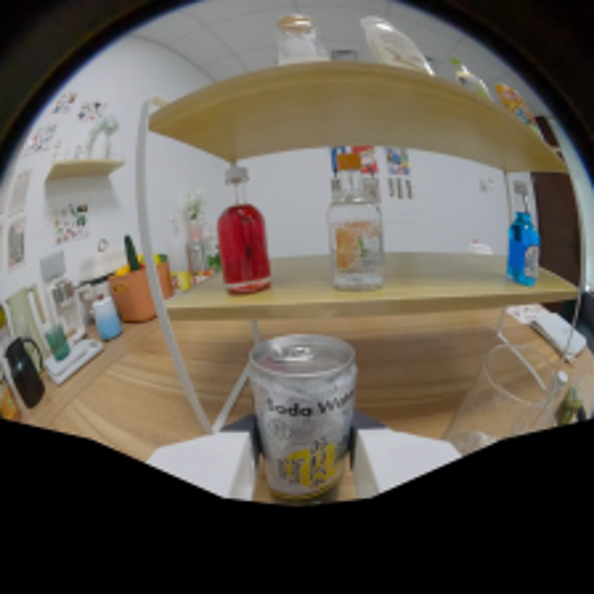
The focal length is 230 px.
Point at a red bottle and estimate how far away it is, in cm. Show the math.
Position in the image: (245, 242)
Opposite edges: (219, 231), (264, 225)
Span in the image = √((264 − 219)² + (231 − 225)²) = 45 px
Actual span ≈ 3.4 cm
Depth = focal length × actual span / span in the image = 230 × 3.4 / 45 = 17.4 cm
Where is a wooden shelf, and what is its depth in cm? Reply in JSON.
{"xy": [438, 279], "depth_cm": 16.8}
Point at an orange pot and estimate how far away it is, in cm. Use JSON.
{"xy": [133, 293], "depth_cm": 52.5}
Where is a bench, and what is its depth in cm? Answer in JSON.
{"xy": [120, 412], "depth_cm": 23.0}
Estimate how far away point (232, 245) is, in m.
0.162
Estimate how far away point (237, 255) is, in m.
0.164
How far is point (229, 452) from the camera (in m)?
0.075
